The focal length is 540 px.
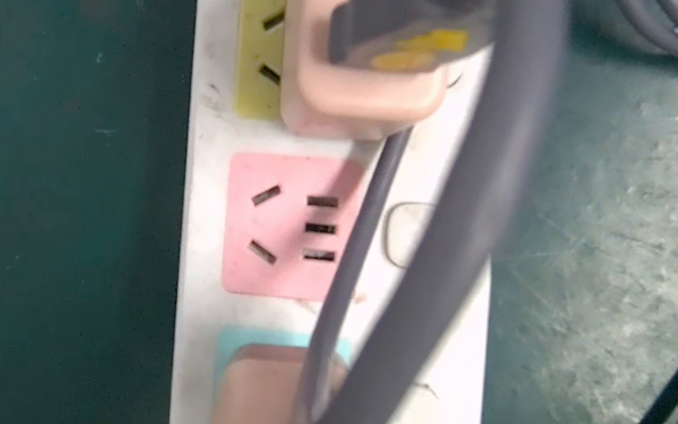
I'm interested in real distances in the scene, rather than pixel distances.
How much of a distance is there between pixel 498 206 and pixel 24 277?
163mm

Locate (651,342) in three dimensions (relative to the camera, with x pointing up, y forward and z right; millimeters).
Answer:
(-35, 170, 86)

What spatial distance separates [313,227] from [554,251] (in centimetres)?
7.5

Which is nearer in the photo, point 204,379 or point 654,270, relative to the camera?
point 204,379

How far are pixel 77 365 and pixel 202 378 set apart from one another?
0.190 feet

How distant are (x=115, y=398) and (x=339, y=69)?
0.127 m

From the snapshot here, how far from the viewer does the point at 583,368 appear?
169 mm

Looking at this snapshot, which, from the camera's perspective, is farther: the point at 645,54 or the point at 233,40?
the point at 645,54

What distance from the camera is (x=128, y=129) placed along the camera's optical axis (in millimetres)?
163

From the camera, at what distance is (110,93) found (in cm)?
16.3

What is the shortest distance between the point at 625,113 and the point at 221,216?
118mm

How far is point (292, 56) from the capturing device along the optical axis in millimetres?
97

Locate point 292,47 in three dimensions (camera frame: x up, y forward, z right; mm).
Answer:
(28, 97, -9)

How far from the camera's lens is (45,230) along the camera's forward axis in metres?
0.162

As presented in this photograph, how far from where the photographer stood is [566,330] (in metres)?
0.168

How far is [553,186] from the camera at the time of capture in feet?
0.553

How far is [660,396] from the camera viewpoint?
17.0cm

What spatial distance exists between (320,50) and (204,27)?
0.057m

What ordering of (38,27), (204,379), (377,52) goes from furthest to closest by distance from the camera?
1. (38,27)
2. (204,379)
3. (377,52)

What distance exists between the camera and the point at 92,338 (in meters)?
0.163

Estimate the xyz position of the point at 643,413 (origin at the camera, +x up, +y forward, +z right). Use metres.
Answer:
(-0.054, 0.169, 0.084)

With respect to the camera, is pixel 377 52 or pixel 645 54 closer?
pixel 377 52

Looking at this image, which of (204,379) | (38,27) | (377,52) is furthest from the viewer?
(38,27)
